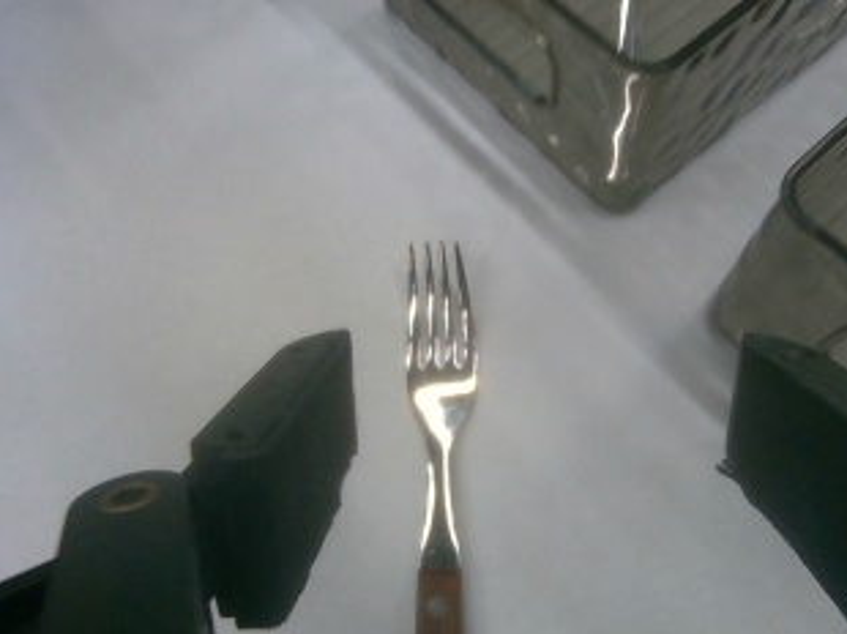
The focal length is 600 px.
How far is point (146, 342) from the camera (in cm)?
21.9
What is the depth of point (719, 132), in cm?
21.9
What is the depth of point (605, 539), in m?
0.186
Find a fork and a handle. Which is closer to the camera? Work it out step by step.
Fork: at (443, 345), depth ~ 21.1 cm
Handle: at (438, 580), depth ~ 17.9 cm
Comparison: 17.9 < 21.1
Closer to the camera: handle
